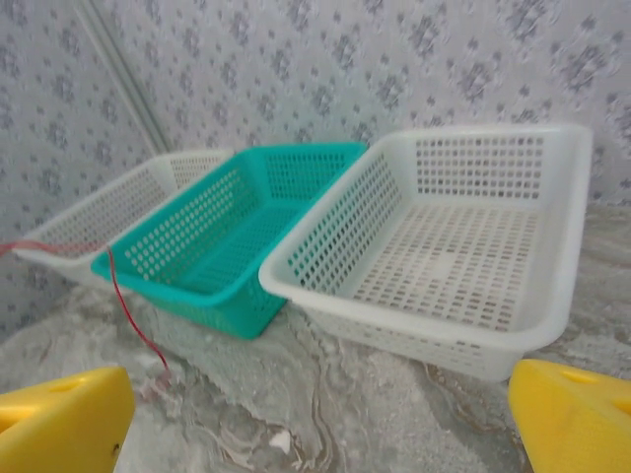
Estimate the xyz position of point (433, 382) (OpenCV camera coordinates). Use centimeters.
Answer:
(10.6, 13.3, 35.0)

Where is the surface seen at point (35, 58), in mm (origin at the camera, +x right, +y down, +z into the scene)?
(-488, -309, 660)

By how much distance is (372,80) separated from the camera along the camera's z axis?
557mm

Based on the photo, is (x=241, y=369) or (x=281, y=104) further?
(x=281, y=104)

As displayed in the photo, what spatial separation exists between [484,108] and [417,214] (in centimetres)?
16.6

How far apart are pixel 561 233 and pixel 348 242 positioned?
0.760 ft

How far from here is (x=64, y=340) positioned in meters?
0.559

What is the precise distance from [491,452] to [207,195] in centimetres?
52.2

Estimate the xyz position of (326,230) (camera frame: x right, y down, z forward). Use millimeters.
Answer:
(12, -8, 455)

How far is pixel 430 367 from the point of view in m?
0.364

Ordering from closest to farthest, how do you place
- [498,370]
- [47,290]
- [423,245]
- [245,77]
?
[498,370]
[423,245]
[245,77]
[47,290]

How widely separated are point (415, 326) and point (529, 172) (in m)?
0.332

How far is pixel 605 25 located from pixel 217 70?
561mm

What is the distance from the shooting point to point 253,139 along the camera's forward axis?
73.9cm

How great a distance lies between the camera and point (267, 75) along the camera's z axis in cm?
63.6

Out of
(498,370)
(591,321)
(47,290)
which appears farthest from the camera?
(47,290)

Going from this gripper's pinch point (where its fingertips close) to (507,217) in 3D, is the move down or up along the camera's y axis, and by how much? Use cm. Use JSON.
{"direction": "up", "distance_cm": 6.1}

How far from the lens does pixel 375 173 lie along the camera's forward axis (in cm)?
53.9

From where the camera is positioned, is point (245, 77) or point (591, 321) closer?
point (591, 321)

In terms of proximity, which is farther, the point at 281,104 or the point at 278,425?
the point at 281,104

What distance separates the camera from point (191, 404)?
1.327 ft

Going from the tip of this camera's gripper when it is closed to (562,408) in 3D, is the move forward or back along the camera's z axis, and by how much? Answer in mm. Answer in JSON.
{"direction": "back", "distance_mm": 18}

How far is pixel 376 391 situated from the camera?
35.8cm

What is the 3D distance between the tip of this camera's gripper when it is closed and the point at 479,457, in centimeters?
26.7

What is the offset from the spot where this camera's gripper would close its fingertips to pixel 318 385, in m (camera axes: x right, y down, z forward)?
(0.001, 0.112, 0.288)

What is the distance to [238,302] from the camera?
39.6 cm

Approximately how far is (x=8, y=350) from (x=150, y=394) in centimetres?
31.5
